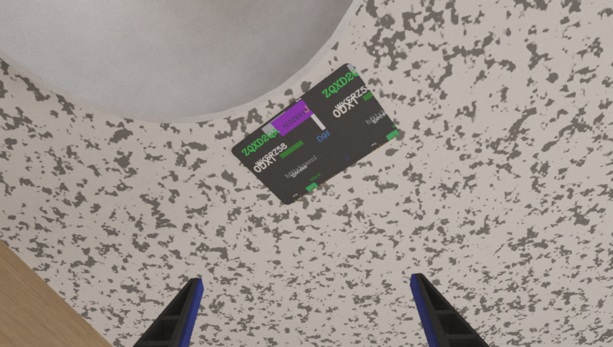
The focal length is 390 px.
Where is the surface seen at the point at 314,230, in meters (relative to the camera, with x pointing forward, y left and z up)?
(0.267, -0.006, -0.039)

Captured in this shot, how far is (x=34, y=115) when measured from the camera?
8.51 inches

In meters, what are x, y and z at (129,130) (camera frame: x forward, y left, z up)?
(0.223, 0.101, 0.025)

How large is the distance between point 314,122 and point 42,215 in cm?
18.9

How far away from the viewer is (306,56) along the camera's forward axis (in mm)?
153

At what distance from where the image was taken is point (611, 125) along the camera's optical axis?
227 mm

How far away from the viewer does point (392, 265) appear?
287 mm

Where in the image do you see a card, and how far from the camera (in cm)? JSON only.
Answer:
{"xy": [316, 136], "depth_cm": 22.6}

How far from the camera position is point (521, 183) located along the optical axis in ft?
0.817

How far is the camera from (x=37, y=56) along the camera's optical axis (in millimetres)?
153

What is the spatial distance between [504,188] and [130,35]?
233 millimetres

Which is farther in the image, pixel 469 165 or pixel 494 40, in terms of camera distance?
pixel 469 165

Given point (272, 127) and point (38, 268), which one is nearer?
point (272, 127)

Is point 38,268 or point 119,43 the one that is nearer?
point 119,43

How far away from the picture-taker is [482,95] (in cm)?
21.6

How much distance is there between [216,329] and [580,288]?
294 millimetres

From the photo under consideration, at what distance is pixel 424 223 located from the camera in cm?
26.5

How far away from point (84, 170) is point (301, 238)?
5.65 inches
